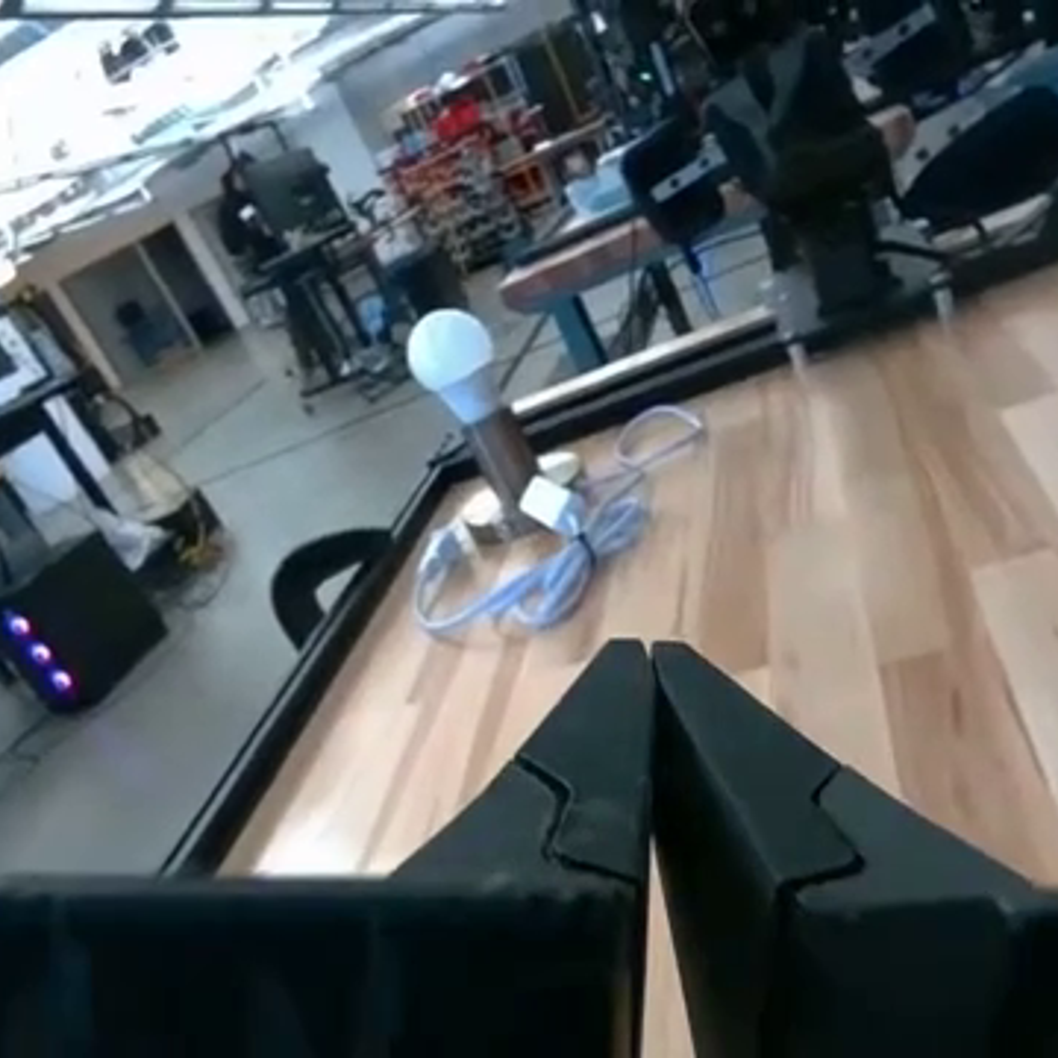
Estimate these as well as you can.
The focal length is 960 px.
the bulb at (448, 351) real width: 5.1 cm.
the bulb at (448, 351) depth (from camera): 64.7 cm.
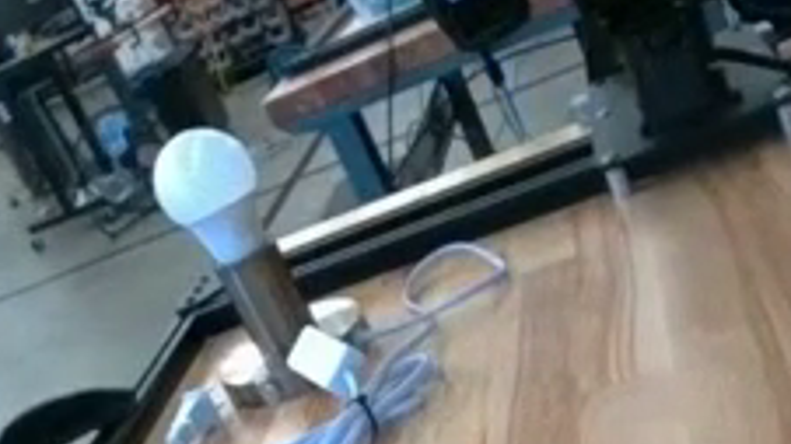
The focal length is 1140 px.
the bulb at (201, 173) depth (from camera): 64.7 cm.
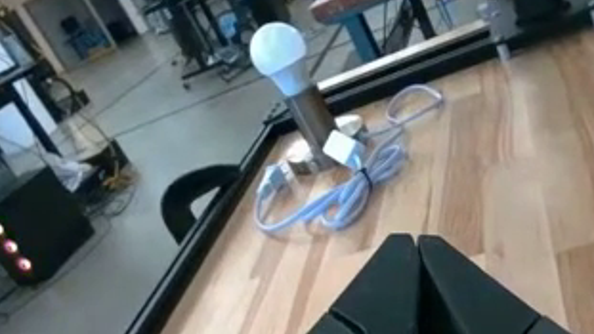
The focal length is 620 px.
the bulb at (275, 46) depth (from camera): 64.8 cm.
